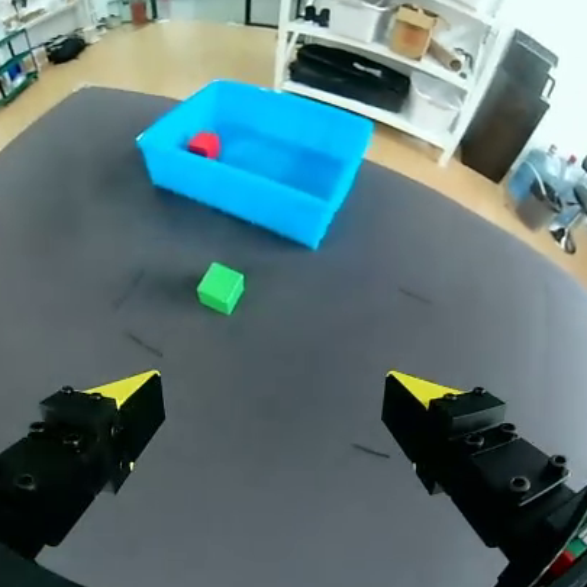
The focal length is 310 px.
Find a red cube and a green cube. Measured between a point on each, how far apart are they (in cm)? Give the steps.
Red cube: at (202, 147), depth ≈ 34.2 cm
Green cube: at (221, 289), depth ≈ 25.7 cm
Offset in the image plane ≈ 17.2 cm
Depth offset = 34.2 - 25.7 = 8.5 cm
Distance = √(offset in the image plane² + depth offset²) = √(17.2² + 8.5²) = 19.2 cm
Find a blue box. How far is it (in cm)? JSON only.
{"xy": [258, 200], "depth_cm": 29.0}
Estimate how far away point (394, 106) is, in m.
1.507
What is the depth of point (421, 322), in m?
0.287
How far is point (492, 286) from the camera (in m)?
0.318
